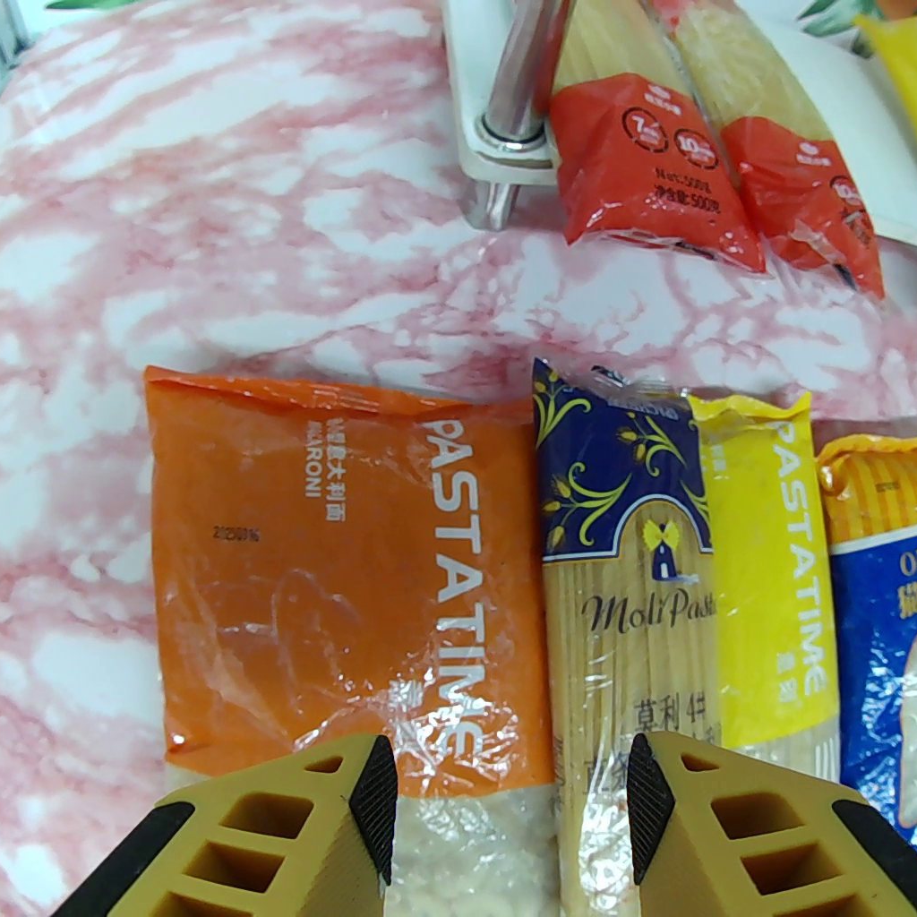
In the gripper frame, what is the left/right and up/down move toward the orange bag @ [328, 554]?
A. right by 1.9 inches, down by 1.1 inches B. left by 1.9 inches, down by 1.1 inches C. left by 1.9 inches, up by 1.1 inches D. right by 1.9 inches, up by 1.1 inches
B.
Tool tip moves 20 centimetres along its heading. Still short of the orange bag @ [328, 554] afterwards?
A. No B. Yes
A.
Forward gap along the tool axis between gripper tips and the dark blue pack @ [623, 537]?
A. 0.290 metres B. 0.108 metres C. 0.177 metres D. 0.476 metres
B.
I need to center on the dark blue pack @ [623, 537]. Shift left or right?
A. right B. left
A.
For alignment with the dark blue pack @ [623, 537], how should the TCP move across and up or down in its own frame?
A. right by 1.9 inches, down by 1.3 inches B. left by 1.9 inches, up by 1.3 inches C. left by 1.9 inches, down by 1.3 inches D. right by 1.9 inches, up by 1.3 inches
A.
